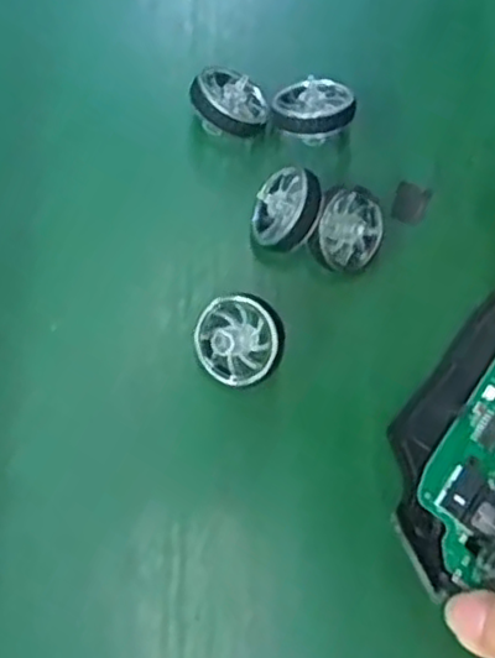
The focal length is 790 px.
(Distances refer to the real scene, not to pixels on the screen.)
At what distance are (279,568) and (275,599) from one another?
19mm

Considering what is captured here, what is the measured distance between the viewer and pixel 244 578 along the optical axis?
510 millimetres

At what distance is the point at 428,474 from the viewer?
23.5 centimetres

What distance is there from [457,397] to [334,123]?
89 millimetres

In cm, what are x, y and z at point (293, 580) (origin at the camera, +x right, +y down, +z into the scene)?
(2.7, 15.1, 51.3)

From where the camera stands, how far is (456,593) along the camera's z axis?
22.7 cm

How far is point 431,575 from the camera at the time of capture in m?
0.228

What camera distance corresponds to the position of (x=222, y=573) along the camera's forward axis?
50.9 cm

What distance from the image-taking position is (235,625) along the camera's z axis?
1.608 feet

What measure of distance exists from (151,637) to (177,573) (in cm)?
4.0

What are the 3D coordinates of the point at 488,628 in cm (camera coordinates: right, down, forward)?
(5.9, 7.2, 21.2)

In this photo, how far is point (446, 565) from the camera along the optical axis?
234 millimetres

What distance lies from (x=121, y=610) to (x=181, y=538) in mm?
57

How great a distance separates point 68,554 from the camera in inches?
19.11

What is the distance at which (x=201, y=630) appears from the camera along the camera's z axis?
487mm

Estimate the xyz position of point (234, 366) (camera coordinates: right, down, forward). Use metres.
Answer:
(-0.004, 0.010, 0.231)
